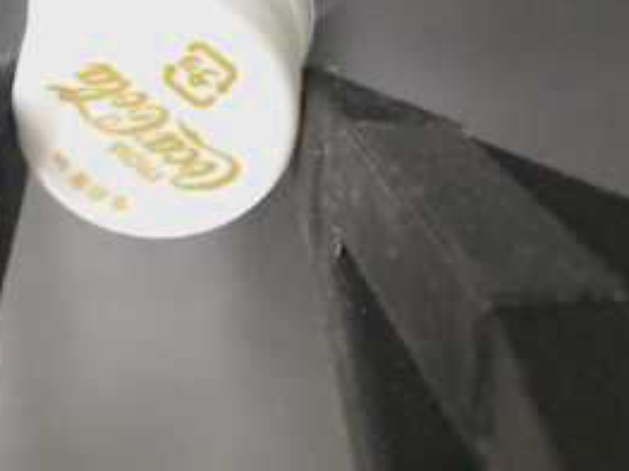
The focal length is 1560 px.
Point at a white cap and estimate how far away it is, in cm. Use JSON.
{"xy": [161, 84], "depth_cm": 15.7}
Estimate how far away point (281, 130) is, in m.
0.159
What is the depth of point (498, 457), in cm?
9.6
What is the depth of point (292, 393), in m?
0.439
